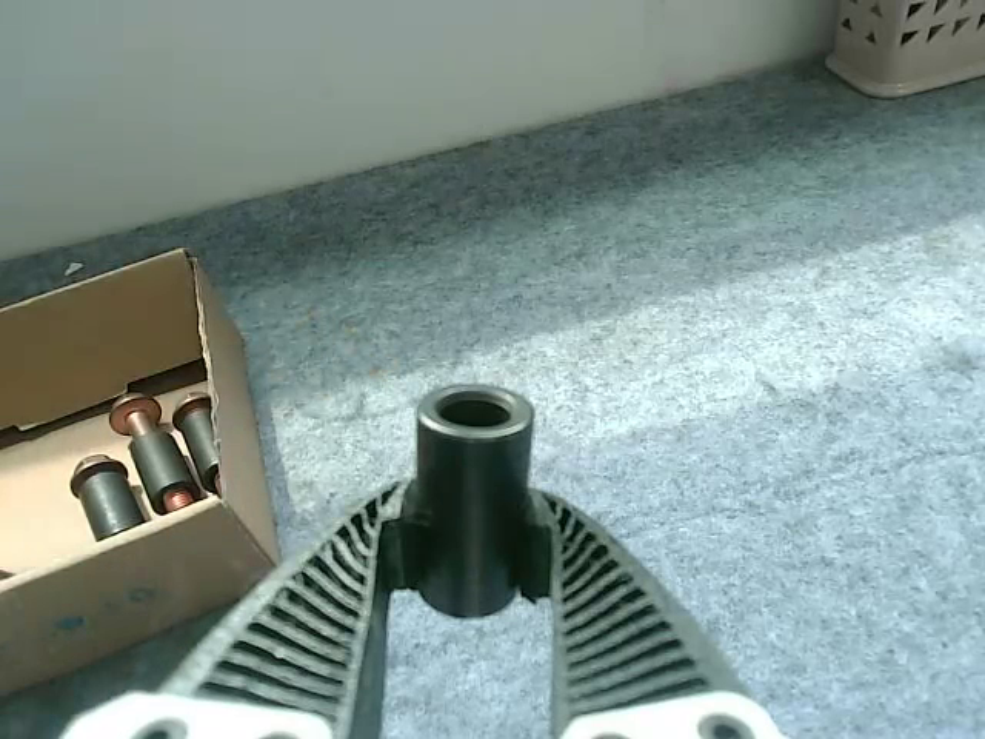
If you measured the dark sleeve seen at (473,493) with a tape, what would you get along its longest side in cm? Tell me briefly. around 4.0 cm
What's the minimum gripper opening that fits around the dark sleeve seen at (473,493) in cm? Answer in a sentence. That'd be about 2.2 cm.
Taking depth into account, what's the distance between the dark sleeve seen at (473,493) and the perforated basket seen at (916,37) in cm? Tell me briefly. Somewhere around 42.9 cm.
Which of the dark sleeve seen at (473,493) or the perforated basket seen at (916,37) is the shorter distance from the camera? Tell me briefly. The dark sleeve, it seems.
